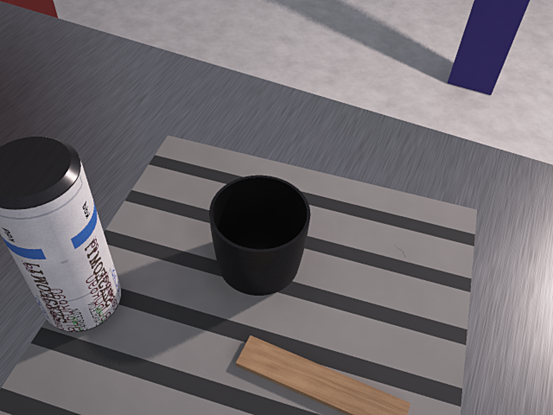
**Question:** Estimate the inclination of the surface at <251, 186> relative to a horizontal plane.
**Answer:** 89°

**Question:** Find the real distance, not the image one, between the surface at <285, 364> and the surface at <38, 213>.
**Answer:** 17.9 centimetres

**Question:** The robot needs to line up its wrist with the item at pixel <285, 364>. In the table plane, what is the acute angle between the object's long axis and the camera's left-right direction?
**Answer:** 24°

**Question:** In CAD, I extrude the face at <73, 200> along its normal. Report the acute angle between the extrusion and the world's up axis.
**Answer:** 90°

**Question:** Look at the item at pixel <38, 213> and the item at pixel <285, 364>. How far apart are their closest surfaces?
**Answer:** 9.3 centimetres

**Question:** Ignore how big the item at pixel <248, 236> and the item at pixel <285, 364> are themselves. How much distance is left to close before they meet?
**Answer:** 3.3 centimetres

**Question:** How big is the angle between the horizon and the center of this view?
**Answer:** 49°

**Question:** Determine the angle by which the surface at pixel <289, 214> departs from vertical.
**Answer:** 4°

